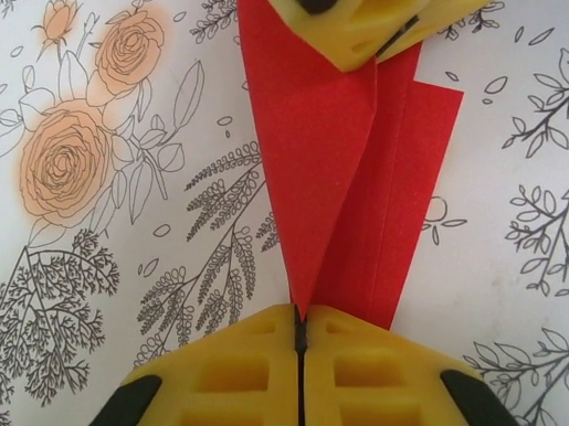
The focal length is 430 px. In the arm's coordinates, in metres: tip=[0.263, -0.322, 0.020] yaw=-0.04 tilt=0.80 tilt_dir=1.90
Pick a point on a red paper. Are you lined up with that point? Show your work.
Red paper: pixel (351, 178)
Going straight down, the gripper lands at: (308, 324)
Offset right in the image ≈ 0.014 m
Offset up in the image ≈ 0.032 m
Image right, in the arm's axes = (cos(yaw), sin(yaw)) = (cos(-0.04), sin(-0.04)) = (0.999, -0.040)
Image up, in the arm's axes = (-sin(yaw), cos(yaw)) = (0.040, 0.999)
Move = offset right · image right + offset up · image up = 0.014 · (0.999, -0.040) + 0.032 · (0.040, 0.999) = (0.015, 0.031) m
Goal = tip + move = (0.263, -0.322) + (0.015, 0.031) = (0.278, -0.291) m
Distance to move = √(0.015² + 0.031²) = 0.034 m
Lined up (within 0.02 m)? 0.034 ≥ 0.02, so no
